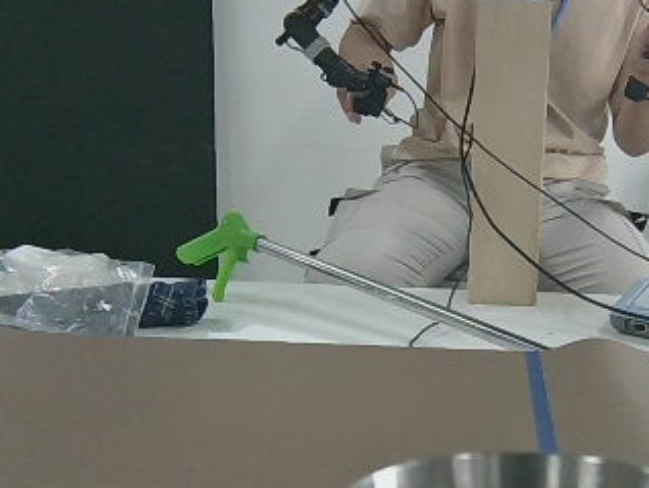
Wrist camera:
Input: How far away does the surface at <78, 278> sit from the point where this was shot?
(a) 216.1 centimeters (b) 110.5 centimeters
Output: (b)
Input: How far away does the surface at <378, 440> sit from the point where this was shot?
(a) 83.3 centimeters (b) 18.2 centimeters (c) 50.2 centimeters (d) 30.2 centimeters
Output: (c)
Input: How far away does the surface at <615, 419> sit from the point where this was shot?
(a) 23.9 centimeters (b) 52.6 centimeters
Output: (b)
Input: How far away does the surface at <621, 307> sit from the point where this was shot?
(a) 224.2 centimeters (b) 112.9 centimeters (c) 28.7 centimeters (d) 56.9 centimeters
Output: (b)
